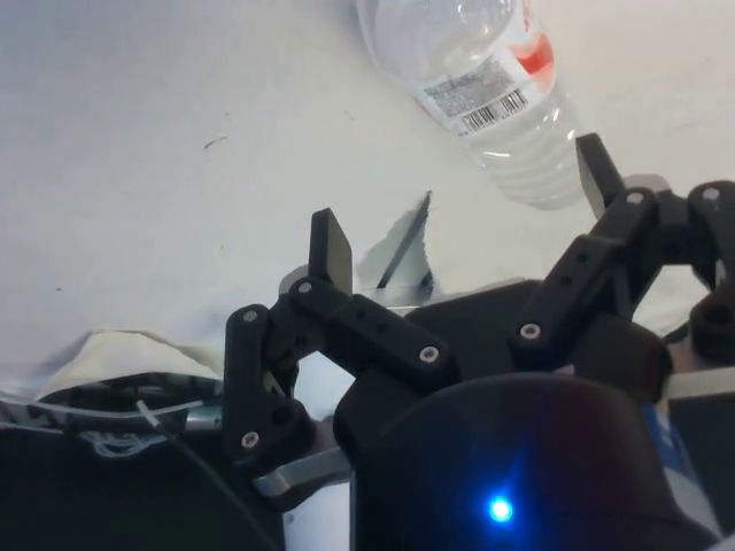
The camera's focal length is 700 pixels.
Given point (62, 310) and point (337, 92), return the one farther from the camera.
point (62, 310)
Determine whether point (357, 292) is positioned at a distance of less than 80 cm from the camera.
yes
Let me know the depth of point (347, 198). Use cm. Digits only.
47.0
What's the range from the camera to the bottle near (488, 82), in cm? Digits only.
28.7
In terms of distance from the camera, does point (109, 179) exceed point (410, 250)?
no
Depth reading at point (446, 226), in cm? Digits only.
52.1
